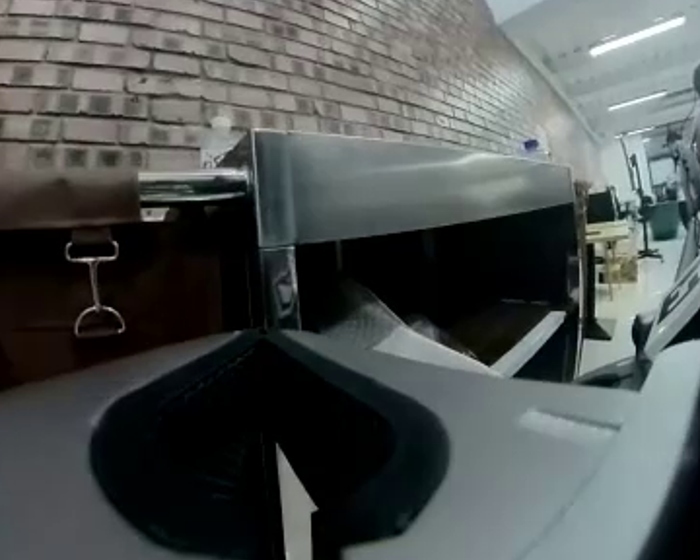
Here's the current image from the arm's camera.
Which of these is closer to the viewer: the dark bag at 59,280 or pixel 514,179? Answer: the dark bag at 59,280
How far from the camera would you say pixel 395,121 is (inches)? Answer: 38.1 inches
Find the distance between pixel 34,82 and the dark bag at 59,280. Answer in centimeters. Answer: 58.3 centimeters
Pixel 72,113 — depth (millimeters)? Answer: 336 millimeters
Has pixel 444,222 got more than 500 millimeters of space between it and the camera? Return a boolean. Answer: false
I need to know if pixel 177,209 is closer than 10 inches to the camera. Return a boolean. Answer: true
